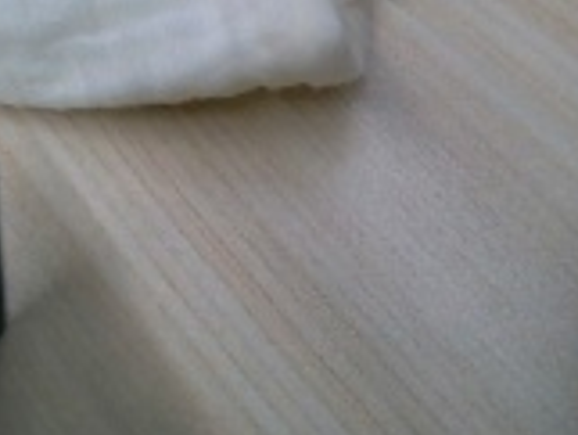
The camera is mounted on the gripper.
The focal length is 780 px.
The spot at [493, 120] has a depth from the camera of 11.5 centimeters.
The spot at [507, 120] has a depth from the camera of 11.5 centimeters.
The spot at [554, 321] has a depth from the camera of 10.5 centimeters.
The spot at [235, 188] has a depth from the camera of 11.0 centimeters.
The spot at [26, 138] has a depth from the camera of 11.2 centimeters.
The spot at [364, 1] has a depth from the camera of 12.1 centimeters.
